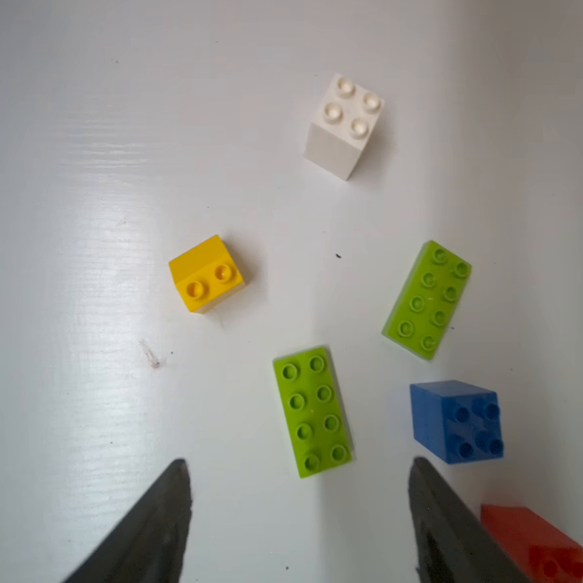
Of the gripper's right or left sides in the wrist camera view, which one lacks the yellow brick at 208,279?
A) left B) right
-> B)
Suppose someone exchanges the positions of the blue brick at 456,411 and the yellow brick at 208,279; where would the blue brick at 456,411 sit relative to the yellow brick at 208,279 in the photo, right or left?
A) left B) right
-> A)
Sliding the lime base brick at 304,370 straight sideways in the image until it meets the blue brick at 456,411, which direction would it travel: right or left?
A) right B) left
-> A)
